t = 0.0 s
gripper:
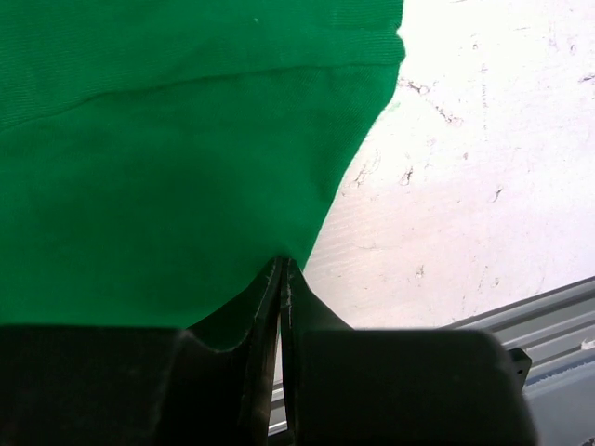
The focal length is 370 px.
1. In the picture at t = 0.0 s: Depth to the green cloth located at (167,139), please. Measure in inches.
Approximately 4.5 in.
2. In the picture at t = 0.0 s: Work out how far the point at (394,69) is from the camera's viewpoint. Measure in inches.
About 4.8 in.
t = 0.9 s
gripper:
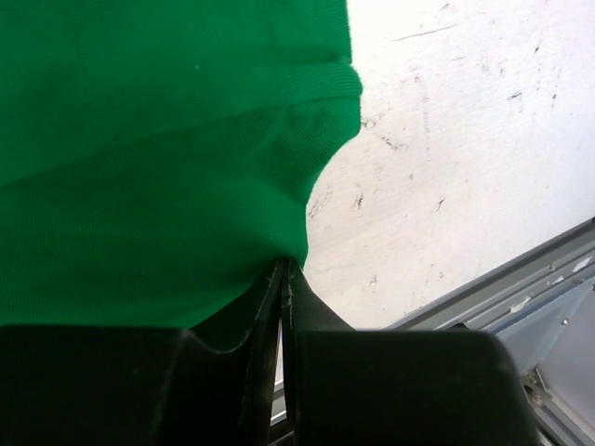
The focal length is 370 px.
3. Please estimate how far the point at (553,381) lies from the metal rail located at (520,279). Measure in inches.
I get 11.5 in.
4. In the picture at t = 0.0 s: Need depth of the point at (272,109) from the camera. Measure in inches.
Looks like 4.6 in.
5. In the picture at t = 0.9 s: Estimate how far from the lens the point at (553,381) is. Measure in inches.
Looks like 18.7 in.
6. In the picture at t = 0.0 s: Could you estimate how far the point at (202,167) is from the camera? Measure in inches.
Maybe 4.9 in.
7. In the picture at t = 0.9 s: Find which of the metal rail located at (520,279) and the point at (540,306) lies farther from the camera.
The point at (540,306), it's more distant.
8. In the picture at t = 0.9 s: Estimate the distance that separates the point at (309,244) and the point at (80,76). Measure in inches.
3.8 in
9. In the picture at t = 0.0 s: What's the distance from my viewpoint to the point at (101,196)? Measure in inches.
Around 4.7 in.
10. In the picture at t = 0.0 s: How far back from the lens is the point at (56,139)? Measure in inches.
The depth is 4.2 in.
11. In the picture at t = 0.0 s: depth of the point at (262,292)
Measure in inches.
The depth is 4.2 in.
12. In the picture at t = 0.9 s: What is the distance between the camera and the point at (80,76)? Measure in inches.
About 3.4 in.
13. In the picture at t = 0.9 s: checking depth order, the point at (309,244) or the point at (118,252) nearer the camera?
Closer: the point at (118,252)
